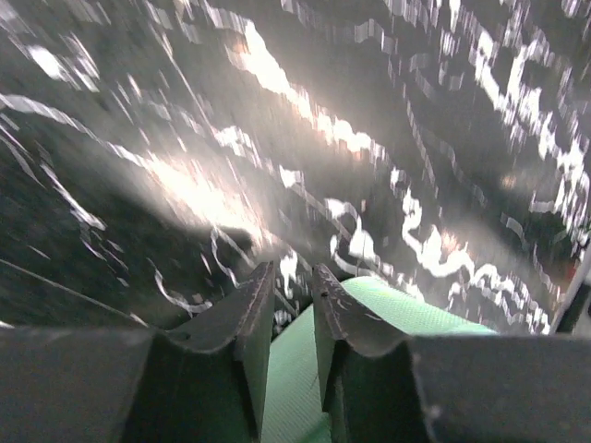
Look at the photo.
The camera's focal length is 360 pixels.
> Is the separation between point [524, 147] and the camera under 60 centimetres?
yes
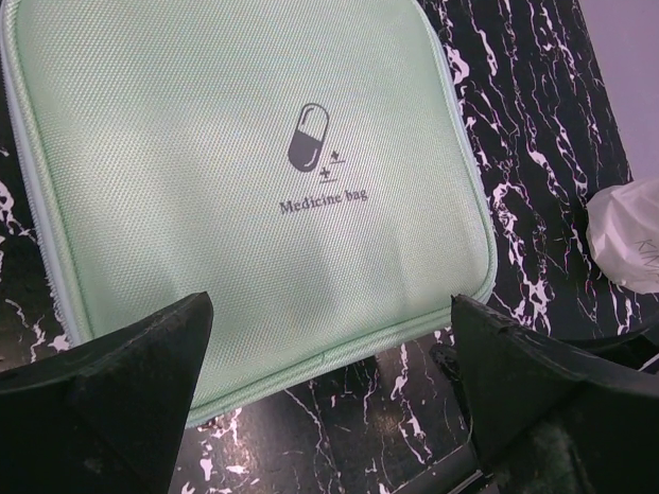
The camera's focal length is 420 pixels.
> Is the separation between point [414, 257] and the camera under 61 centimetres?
yes
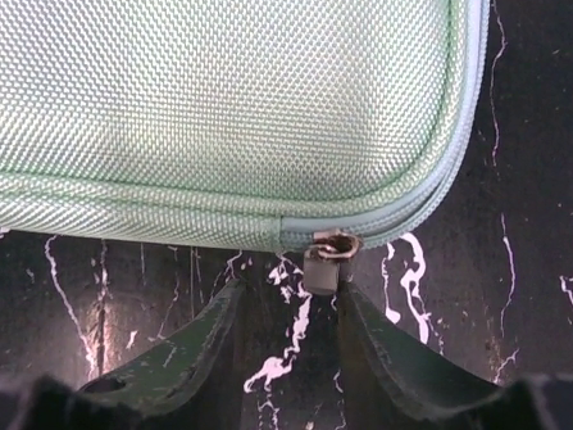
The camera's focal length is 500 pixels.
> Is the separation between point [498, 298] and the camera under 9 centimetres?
no
